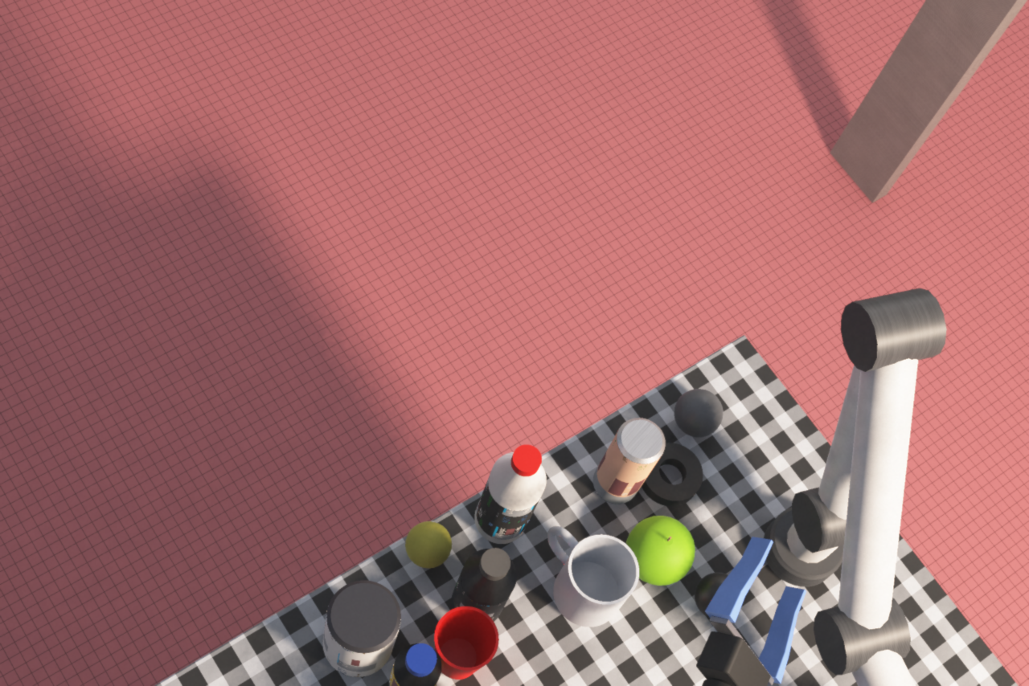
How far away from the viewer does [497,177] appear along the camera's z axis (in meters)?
2.885

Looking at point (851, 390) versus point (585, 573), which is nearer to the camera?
point (851, 390)

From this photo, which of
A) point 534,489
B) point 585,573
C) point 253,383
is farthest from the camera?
point 253,383

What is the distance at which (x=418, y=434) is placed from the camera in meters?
2.614

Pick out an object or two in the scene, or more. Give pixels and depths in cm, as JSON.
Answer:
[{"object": "can", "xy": [629, 460], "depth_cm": 153.3}]

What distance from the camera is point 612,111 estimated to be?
300.1 cm

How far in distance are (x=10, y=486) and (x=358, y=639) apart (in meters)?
1.253

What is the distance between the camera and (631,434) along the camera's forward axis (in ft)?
5.051

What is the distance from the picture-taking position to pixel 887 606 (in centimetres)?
143.8

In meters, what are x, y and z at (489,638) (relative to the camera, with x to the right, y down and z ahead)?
(-0.026, 0.306, 1.495)

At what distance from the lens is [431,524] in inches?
61.21

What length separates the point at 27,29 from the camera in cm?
286.6

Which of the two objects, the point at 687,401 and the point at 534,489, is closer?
the point at 534,489

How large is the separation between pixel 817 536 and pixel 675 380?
0.961ft

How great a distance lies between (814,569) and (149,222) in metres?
1.582

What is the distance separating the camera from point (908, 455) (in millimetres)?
2753

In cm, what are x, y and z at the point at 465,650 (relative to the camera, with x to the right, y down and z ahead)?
(-5.2, 32.8, 154.2)

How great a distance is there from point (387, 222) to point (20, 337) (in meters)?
0.709
